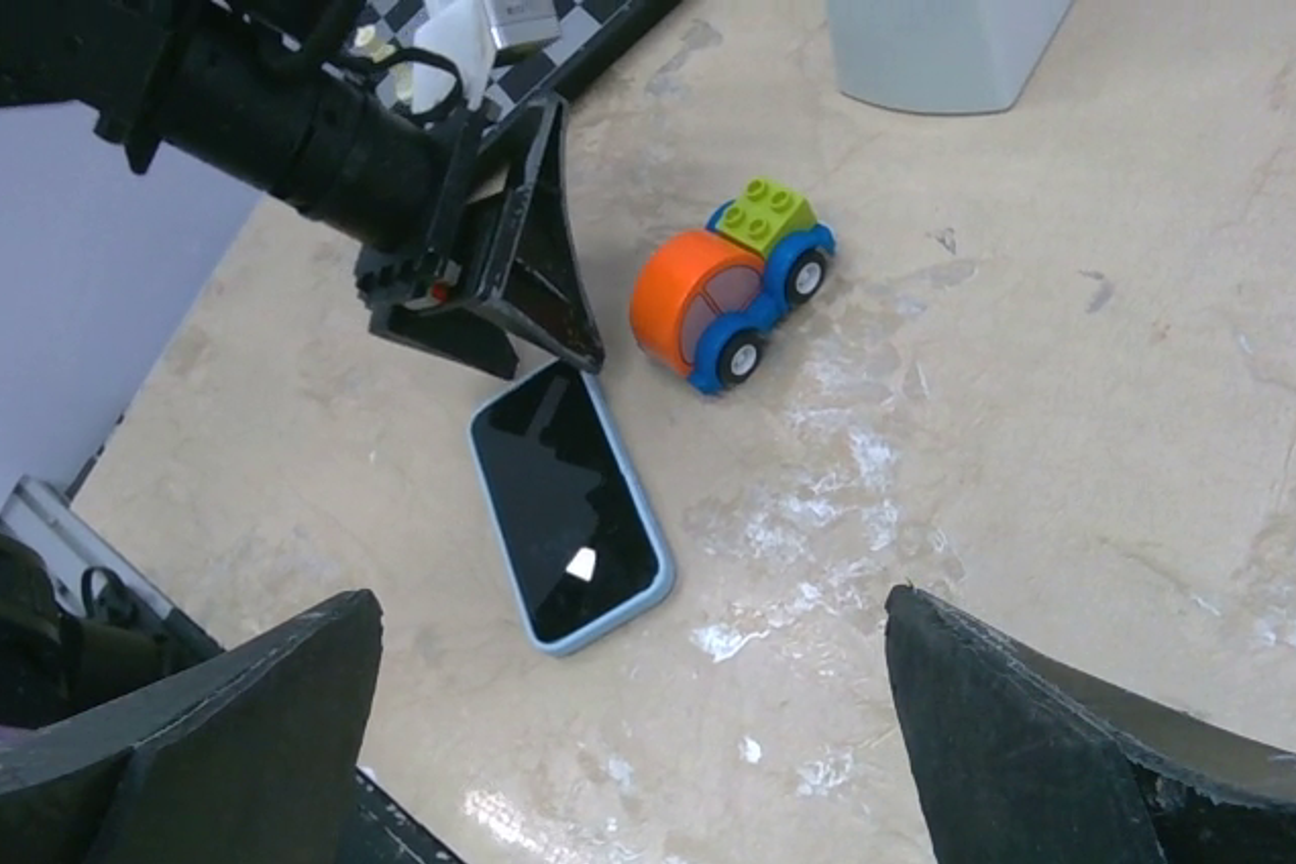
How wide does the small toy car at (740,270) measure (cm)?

6cm

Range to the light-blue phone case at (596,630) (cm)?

Somewhere near 40cm.

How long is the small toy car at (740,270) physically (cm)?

Looks like 9cm.

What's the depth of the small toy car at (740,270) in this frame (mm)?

The depth is 392mm.

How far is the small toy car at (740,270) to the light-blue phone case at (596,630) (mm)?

approx 173mm

